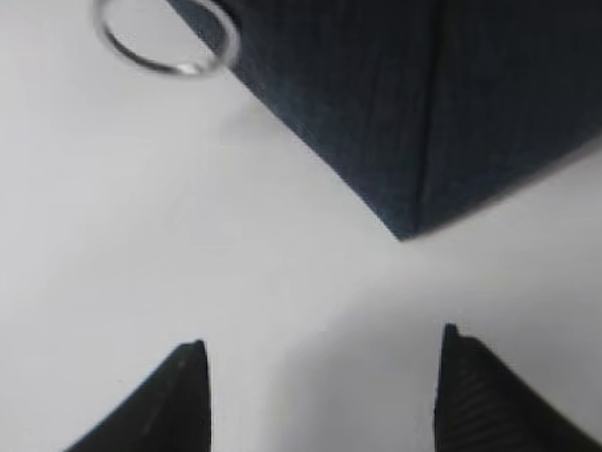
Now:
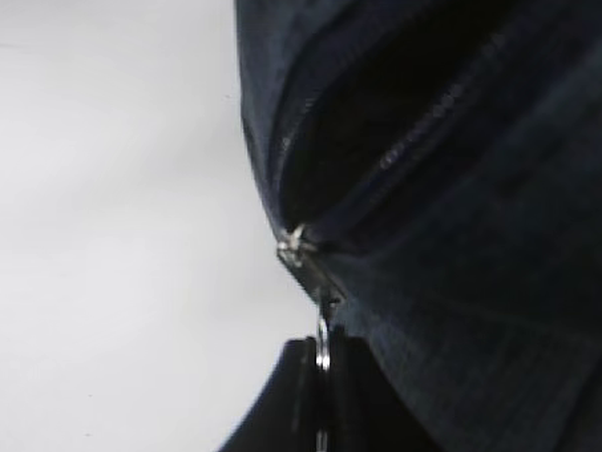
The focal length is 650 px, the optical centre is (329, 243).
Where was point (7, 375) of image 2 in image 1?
out of view
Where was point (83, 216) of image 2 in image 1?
out of view
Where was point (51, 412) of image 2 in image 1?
out of view
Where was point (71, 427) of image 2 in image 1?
[0, 216]
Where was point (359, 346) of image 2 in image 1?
on the gripper
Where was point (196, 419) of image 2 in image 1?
[119, 190]
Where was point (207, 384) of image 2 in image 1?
[126, 159]
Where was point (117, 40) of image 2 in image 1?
out of view
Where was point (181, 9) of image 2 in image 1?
out of view
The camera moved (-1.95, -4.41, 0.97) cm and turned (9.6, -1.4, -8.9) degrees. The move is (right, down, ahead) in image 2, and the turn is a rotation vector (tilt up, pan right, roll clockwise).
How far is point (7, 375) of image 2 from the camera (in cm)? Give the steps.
Match in image 1: out of view, so can't triangulate
Estimated depth ≈ 20.4 cm
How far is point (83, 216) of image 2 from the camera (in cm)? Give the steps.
Match in image 1: out of view, so can't triangulate
Estimated depth ≈ 23.4 cm
